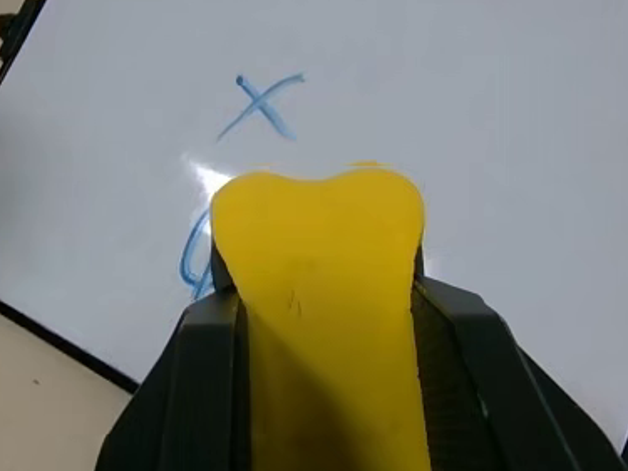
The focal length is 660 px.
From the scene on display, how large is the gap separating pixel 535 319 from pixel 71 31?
0.216 metres

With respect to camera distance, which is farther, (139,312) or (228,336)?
(139,312)

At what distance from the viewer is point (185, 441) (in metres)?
0.064

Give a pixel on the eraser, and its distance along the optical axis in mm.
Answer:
(329, 331), 92 mm

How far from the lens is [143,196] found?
0.237 meters

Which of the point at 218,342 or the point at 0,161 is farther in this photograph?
the point at 0,161

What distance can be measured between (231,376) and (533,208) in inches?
5.72

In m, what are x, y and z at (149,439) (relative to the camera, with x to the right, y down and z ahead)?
(-0.017, 0.021, 0.066)

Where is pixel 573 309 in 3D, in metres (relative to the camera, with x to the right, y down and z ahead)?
(0.070, 0.020, 0.185)

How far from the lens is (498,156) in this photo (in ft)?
0.668

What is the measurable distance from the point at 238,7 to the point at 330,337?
0.625 ft

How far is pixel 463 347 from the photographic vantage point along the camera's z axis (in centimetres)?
7.6

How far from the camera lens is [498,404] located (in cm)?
6.8

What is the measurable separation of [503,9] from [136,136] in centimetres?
13.6

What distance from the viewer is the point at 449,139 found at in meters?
0.210

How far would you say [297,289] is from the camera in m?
0.095

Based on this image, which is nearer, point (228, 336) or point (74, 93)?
point (228, 336)

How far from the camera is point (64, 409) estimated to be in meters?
0.216
